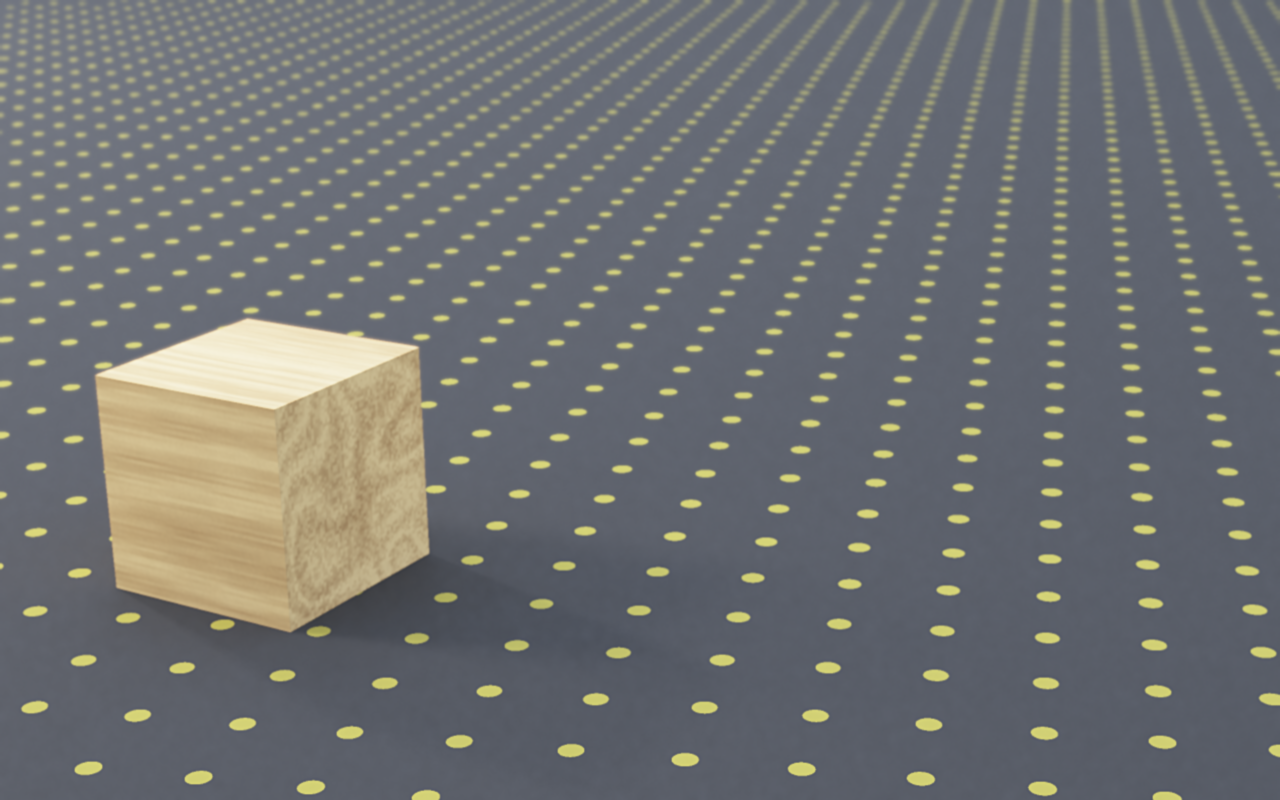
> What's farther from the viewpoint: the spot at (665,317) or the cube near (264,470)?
spot at (665,317)
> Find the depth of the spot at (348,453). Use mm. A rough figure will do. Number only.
369
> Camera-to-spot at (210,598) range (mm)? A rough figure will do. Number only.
370
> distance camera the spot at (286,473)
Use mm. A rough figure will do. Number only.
355
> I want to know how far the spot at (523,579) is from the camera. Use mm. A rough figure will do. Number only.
383
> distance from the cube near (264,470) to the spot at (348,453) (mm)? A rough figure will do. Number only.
19
